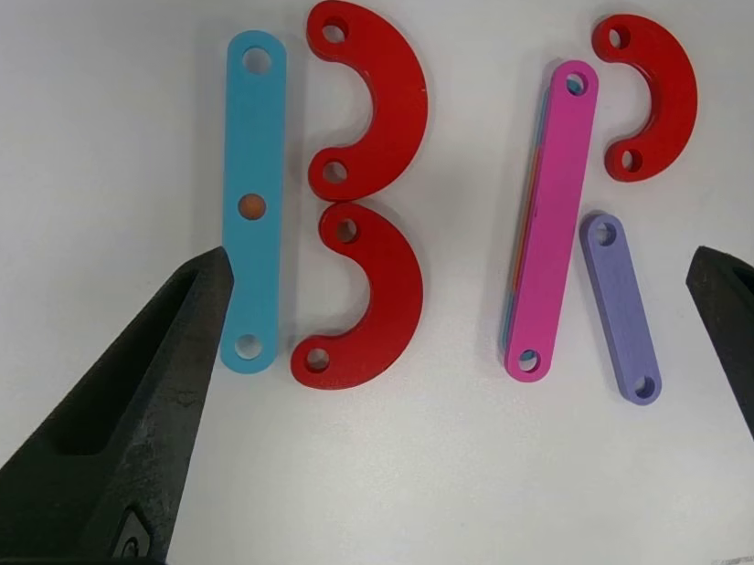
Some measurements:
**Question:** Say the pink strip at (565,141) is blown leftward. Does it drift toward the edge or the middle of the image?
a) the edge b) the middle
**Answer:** b

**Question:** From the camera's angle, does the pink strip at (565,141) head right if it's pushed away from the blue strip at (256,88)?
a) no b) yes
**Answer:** b

